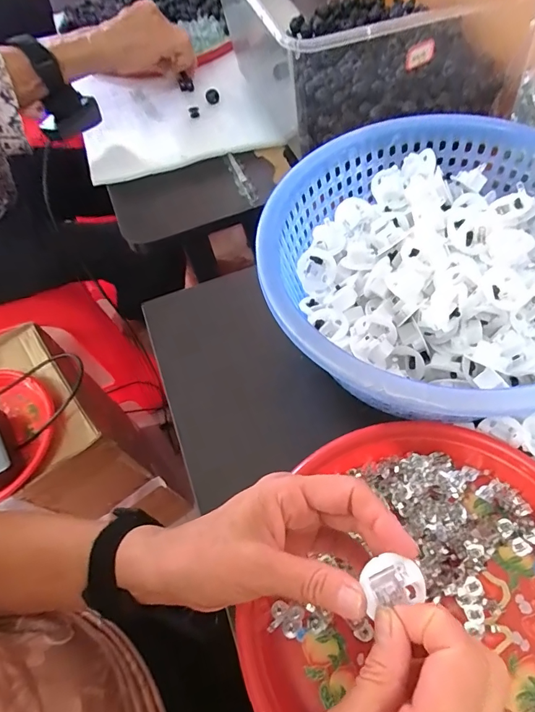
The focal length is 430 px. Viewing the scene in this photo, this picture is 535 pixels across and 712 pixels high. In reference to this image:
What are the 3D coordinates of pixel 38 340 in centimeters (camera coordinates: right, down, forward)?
(-40.7, -2.0, 82.4)

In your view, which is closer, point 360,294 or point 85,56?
point 360,294

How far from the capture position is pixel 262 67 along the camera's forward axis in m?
0.609

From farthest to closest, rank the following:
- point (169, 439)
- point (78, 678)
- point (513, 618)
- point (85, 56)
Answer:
point (169, 439) > point (85, 56) > point (78, 678) > point (513, 618)

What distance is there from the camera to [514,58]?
1.533 ft

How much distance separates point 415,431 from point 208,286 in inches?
10.18

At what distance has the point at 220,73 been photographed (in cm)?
67.3

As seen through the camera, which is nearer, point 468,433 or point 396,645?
point 396,645

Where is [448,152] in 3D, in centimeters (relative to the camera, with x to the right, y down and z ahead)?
(16.5, -18.0, 39.5)

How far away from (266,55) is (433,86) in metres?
0.220

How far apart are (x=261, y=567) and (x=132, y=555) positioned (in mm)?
83

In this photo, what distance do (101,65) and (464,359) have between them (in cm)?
56.0

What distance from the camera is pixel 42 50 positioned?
0.548m

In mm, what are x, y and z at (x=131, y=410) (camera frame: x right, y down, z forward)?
(-359, 156, 1180)

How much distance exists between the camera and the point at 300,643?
260 millimetres

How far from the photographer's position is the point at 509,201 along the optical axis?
1.155 ft

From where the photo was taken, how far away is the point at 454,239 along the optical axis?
334 mm

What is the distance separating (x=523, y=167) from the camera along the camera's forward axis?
371 mm

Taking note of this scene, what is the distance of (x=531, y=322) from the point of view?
0.300 m

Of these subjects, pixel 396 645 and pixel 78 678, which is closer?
pixel 396 645

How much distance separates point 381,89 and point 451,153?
0.164 meters

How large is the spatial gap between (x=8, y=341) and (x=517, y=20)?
0.847m

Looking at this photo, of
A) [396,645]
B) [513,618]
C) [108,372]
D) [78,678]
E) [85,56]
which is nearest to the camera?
[396,645]
